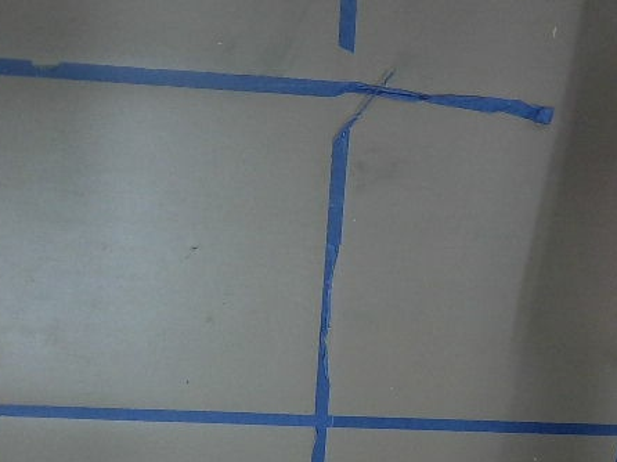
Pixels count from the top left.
What is the depth value of the spot at (457, 137)? Use cm.
Answer:
41.3 centimeters.
Using depth, how far is the spot at (199, 151) from the spot at (415, 251)? Use cm.
Answer:
15.6 centimeters.
How far back from the lens is the spot at (199, 151)? Use cm.
Answer:
41.9 centimeters.
From the spot at (457, 137), how far is the spot at (465, 381)? Use cm.
Answer:
17.8 centimeters.
If you stretched a string from the spot at (505, 26) straight to the spot at (192, 273), how long would it be? Use cm.
Answer:
25.6 centimeters.
Is the spot at (505, 26) nearer to the camera than the spot at (465, 381), or the other way round?
Answer:
The spot at (505, 26).
